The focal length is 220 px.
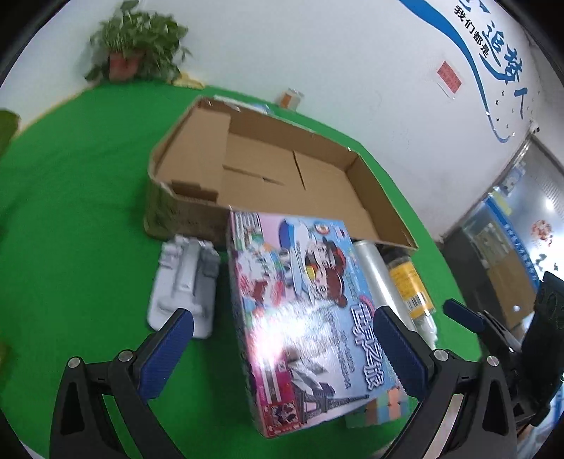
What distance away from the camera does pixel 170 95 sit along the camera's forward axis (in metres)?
0.510

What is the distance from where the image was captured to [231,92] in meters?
0.761

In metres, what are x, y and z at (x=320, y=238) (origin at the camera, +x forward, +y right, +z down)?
(0.228, 0.040, -0.006)

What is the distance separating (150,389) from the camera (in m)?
0.056

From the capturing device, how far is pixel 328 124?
101.3cm

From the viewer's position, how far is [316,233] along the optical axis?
0.230m

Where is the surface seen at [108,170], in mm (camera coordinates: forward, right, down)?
(233, -262, -110)

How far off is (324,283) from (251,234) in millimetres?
81

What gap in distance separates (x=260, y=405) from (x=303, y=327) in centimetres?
7.1

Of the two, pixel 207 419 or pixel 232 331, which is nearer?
pixel 207 419

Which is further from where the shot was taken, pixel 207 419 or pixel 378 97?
pixel 378 97

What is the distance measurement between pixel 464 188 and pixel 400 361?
2.452 metres

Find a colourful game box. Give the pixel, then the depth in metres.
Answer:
(307, 311), 0.176 metres

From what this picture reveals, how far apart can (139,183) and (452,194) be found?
7.798ft

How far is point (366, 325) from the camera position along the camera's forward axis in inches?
7.50

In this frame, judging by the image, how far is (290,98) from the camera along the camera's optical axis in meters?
0.832

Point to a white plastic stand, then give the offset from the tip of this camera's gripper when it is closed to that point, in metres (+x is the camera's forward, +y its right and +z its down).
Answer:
(183,282), offset (0.067, -0.097, 0.003)

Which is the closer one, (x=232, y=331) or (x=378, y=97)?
(x=232, y=331)

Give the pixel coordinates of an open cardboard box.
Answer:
[282, 170]

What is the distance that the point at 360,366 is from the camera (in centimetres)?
16.2
